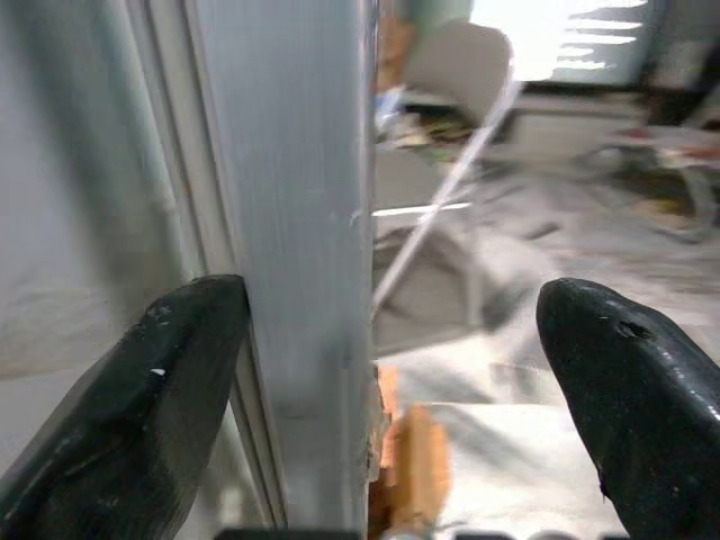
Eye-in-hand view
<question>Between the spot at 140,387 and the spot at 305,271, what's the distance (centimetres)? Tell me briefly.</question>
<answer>Straight-line distance, the spot at 140,387 to the spot at 305,271: 5.1 cm.</answer>
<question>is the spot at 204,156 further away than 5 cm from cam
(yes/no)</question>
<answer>yes</answer>
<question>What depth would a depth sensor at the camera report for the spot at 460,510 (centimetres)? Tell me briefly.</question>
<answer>In this image, the depth of the spot at 460,510 is roughly 85.1 cm.</answer>
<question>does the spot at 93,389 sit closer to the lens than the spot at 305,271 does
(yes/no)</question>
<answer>yes</answer>
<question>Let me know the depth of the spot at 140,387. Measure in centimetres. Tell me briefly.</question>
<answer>Measured from the camera, the spot at 140,387 is 6.1 cm away.</answer>
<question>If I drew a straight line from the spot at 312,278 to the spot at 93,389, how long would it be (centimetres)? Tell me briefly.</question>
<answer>Straight-line distance, the spot at 312,278 to the spot at 93,389: 5.5 cm.</answer>
